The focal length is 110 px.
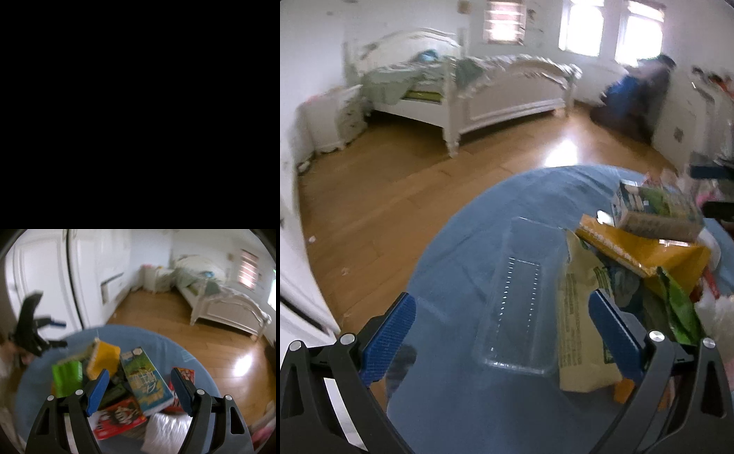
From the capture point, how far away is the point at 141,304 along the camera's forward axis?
1.807 metres

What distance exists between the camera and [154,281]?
202.5 centimetres

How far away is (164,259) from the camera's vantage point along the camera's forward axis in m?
2.136

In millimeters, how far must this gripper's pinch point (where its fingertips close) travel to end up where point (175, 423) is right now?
150

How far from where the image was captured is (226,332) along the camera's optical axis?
4.396 ft

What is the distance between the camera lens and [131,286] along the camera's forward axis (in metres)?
2.243

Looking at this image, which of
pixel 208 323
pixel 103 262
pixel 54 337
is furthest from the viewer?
pixel 208 323

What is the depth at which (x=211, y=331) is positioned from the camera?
133.0 cm

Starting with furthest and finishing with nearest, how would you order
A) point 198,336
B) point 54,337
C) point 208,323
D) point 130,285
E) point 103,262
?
point 130,285
point 208,323
point 198,336
point 103,262
point 54,337

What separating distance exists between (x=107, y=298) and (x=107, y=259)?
0.478m

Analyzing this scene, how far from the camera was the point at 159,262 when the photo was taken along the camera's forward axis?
214.9 centimetres

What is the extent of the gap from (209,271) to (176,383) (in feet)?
11.604

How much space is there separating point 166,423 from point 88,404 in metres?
0.182

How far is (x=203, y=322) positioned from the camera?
1480 mm

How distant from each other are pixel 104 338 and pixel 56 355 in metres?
0.166

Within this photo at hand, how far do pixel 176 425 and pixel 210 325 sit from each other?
5.783 feet

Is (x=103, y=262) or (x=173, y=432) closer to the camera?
(x=173, y=432)

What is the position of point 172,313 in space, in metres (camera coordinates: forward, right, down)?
(1.618, 0.548, -0.499)

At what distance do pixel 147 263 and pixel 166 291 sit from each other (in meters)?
0.838

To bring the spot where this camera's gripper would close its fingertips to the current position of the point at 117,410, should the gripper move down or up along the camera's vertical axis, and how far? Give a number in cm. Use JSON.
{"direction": "down", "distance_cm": 8.0}

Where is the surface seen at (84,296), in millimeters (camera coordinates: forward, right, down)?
(676, -407, -357)

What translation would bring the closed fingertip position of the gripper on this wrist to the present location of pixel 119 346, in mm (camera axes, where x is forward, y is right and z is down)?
(160, -53, -32)

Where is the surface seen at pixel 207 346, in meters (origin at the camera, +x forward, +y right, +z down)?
(1.100, 0.825, 0.029)

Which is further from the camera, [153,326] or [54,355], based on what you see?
[153,326]

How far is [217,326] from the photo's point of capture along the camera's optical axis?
144.0 centimetres

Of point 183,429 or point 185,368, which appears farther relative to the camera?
point 185,368

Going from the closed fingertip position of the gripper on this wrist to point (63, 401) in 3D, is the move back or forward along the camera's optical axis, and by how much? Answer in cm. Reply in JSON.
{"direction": "back", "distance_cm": 6.7}
